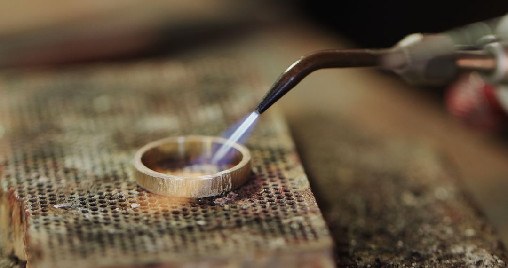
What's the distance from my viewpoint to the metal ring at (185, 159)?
approximately 15.9 cm
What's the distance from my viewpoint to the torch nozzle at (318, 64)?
approximately 14.3 cm
